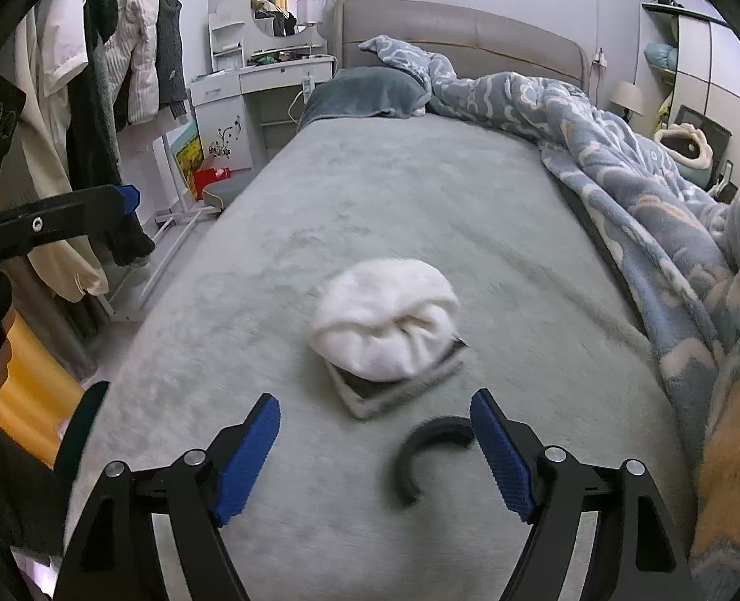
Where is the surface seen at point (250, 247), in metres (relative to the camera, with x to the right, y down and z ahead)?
(-0.116, -0.053, 0.279)

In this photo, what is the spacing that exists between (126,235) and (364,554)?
0.726m

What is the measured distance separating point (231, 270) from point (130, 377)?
12.9cm

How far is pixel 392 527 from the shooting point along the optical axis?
0.360ft

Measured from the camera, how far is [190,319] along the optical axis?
0.685 feet

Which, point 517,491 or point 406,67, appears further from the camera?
point 406,67

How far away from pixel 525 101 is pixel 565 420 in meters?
0.820

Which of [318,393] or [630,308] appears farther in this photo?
[630,308]

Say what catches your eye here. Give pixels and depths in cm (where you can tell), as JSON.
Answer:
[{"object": "rumpled blue blanket", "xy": [648, 187]}, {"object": "grey pillow", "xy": [366, 92], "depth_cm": 81.8}, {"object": "grey bed sheet", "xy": [400, 201], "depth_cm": 34.2}, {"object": "dressing table", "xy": [271, 72], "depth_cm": 115.0}, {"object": "white fluffy wad", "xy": [383, 318], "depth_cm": 13.5}, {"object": "black curved band", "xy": [414, 444]}]

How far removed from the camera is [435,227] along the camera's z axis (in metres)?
0.297

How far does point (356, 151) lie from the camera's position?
49.7 cm

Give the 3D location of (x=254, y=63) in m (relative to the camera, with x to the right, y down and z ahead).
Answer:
(-0.660, -1.357, 1.251)

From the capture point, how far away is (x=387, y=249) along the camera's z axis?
0.268 metres

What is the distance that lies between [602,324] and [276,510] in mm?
263

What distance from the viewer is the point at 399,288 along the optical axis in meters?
0.144

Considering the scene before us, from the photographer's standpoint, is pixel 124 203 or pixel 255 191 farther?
pixel 255 191

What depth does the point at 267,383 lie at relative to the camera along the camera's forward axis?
0.168 m

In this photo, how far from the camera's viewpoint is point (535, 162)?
52.6 centimetres
